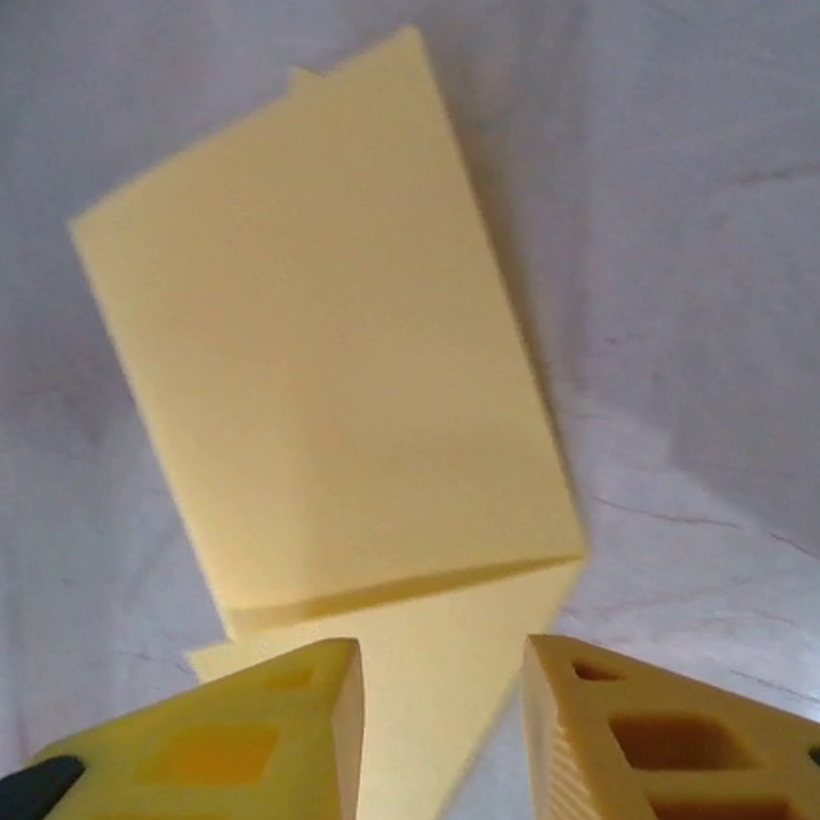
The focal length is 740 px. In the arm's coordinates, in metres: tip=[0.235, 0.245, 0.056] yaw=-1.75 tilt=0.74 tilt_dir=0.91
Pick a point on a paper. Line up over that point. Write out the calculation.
Paper: pixel (296, 283)
Where the gripper would land: (605, 572)
Error right in the image ≈ -0.067 m
Error up in the image ≈ 0.051 m
Image right, in the arm's axes = (cos(yaw), sin(yaw)) = (cos(-1.75), sin(-1.75)) = (-0.178, -0.984)
Image up, in the arm's axes = (-sin(yaw), cos(yaw)) = (0.984, -0.178)
Move = error right × image right + error up × image up = -0.067 × (-0.178, -0.984) + 0.051 × (0.984, -0.178) = (0.062, 0.057) m
New position = tip + move = (0.235, 0.245) + (0.062, 0.057) = (0.297, 0.302) m
Distance to move = √(0.062² + 0.057²) = 0.084 m
Already lined up (within 0.02 m)? 0.084 ≥ 0.02, so no
